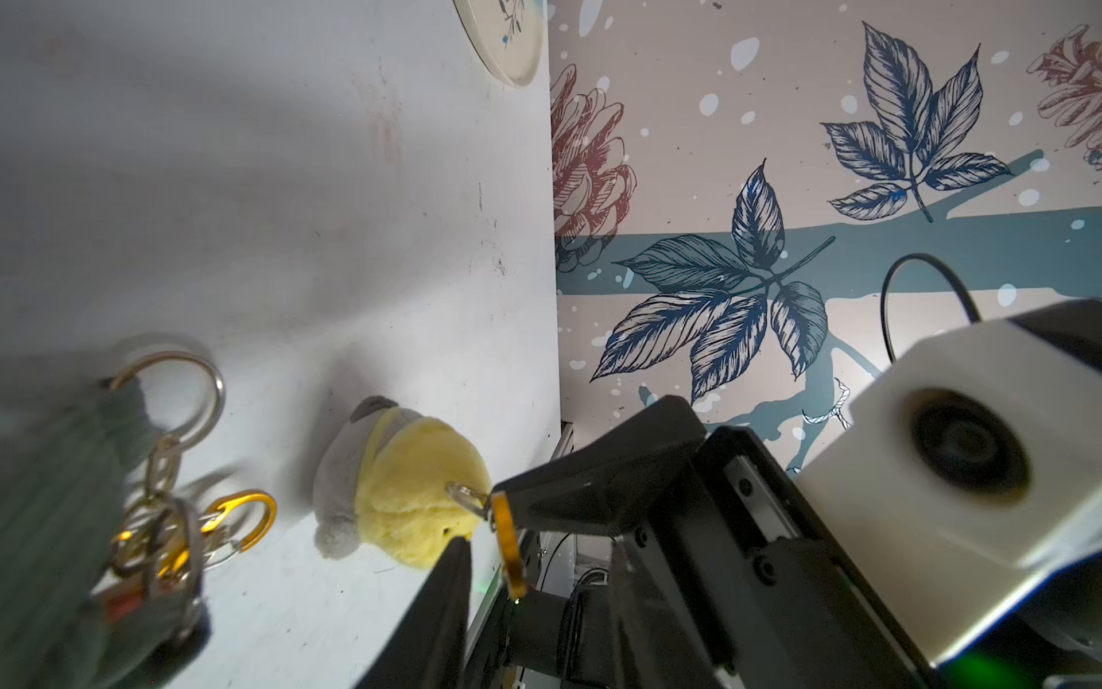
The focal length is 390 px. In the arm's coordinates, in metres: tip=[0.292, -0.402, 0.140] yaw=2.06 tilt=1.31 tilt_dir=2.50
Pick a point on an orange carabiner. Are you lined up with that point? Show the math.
Orange carabiner: pixel (507, 549)
Spot straight below the gripper: (191, 493)
Error right in the image ≈ -0.004 m
Error up in the image ≈ 0.002 m
Image right, in the arm's axes = (cos(yaw), sin(yaw)) = (cos(2.06), sin(2.06)) = (-0.470, 0.883)
Image up, in the arm's axes = (-sin(yaw), cos(yaw)) = (-0.883, -0.470)
Move = error right × image right + error up × image up = -0.004 × (-0.470, 0.883) + 0.002 × (-0.883, -0.470) = (0.000, -0.004) m
New position = tip + move = (0.292, -0.402) + (0.000, -0.004) = (0.292, -0.406) m
Distance to move = √(0.000² + (-0.004)²) = 0.004 m
Lined up (within 0.02 m)? 0.004 < 0.02, so yes
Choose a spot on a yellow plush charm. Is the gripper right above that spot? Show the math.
Yellow plush charm: pixel (405, 488)
Spot straight below the gripper: (191, 493)
Error right in the image ≈ 0.029 m
Error up in the image ≈ -0.004 m
Image right, in the arm's axes = (cos(yaw), sin(yaw)) = (cos(2.06), sin(2.06)) = (-0.470, 0.883)
Image up, in the arm's axes = (-sin(yaw), cos(yaw)) = (-0.883, -0.470)
Move = error right × image right + error up × image up = 0.029 × (-0.470, 0.883) + (-0.004) × (-0.883, -0.470) = (-0.010, 0.027) m
New position = tip + move = (0.292, -0.402) + (-0.010, 0.027) = (0.282, -0.375) m
Distance to move = √((-0.010)² + 0.027²) = 0.029 m
Lined up (within 0.02 m)? 0.029 ≥ 0.02, so no
